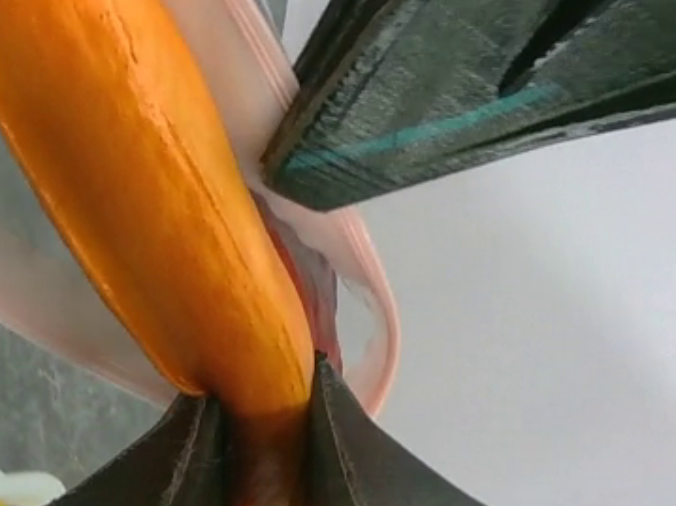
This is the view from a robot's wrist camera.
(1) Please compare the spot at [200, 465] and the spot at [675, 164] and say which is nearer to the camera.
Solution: spot at [200, 465]
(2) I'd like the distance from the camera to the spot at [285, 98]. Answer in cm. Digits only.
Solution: 11.4
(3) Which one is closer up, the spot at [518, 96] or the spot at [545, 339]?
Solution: spot at [518, 96]
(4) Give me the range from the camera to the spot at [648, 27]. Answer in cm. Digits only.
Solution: 11.0
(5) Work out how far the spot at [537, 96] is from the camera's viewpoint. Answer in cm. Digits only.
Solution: 11.3
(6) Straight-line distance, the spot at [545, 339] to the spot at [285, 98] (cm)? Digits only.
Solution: 55.7
